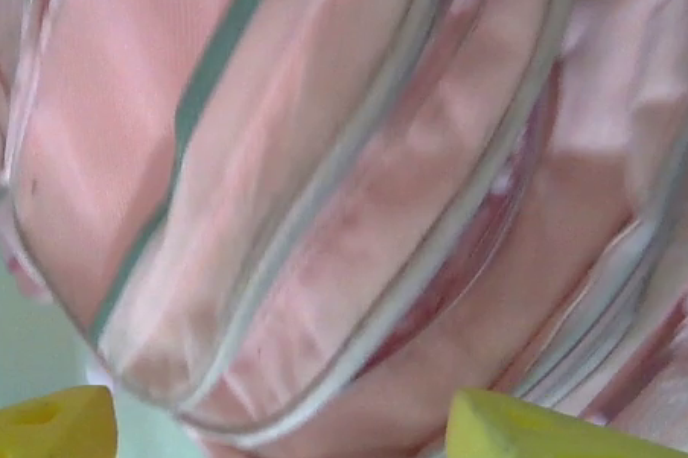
Question: Next target the bag at column 340, row 125: what gripper-frame move gets the fingertips there?
Answer: Right by 1.5 centimetres, up by 1.9 centimetres and forward by 8.2 centimetres

